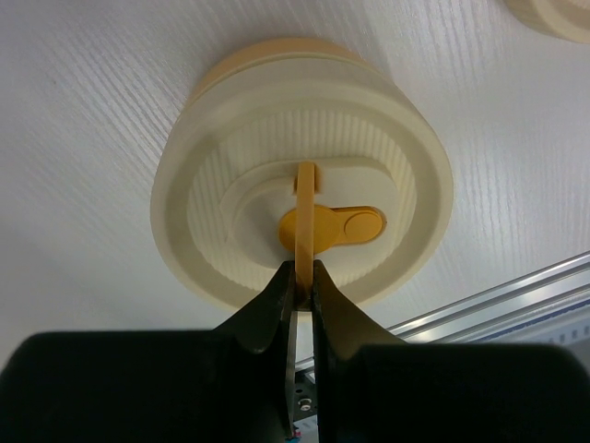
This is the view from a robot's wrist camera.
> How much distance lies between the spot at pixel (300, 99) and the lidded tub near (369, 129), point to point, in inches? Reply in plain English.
The distance is about 1 inch.
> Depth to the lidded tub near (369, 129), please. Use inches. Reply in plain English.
About 5 inches from the camera.
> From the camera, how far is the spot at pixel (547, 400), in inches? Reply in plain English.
Depth: 1 inch.
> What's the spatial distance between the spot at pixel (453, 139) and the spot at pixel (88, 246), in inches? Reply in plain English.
roughly 9 inches
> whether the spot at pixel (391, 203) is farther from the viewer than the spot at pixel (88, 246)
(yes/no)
No.
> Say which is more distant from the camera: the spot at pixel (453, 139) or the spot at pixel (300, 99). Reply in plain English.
The spot at pixel (453, 139) is further away.
